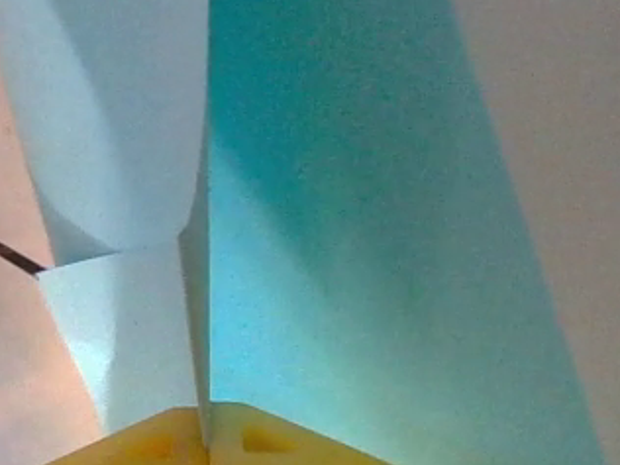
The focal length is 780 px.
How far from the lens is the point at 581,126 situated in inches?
2.64

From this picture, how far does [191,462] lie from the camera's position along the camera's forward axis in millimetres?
77

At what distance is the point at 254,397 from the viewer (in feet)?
0.370

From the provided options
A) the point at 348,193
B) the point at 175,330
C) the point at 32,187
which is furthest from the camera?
the point at 32,187

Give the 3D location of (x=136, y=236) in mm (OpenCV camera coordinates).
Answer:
(-28, 1, 123)

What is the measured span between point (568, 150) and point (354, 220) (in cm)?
2.7

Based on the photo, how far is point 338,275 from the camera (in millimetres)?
93

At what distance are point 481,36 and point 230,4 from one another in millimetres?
35

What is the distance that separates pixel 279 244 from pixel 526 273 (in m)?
0.033

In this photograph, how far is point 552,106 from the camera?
68mm

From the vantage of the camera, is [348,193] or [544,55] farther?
[348,193]

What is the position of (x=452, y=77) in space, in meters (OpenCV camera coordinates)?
(0.013, -0.015, 0.074)

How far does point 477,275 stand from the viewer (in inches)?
3.12

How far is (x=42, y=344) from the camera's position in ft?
0.570

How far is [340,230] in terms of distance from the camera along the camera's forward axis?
0.091 metres

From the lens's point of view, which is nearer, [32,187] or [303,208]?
[303,208]

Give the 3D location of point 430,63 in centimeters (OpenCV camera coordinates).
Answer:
(1.1, -1.6, 7.6)

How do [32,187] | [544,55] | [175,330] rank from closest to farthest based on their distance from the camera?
1. [544,55]
2. [175,330]
3. [32,187]

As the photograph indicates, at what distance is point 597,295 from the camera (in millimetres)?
71

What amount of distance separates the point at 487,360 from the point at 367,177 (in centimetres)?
2.2

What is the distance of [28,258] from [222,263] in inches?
3.00

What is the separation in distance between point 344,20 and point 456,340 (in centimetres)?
3.5

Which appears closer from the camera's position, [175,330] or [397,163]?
[397,163]
